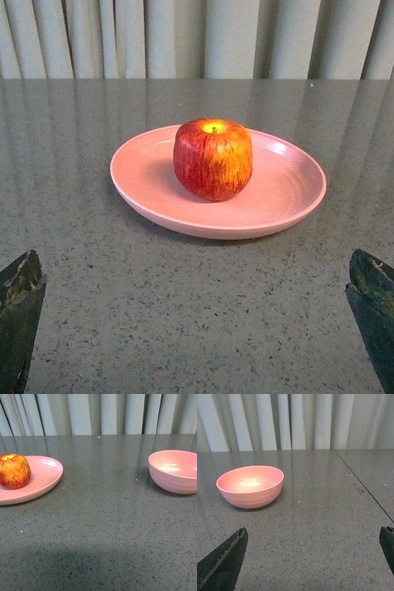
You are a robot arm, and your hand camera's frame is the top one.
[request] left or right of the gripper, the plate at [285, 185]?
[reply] Hmm, right.
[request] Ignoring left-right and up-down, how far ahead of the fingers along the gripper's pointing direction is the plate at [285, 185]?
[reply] 8.9 inches forward.
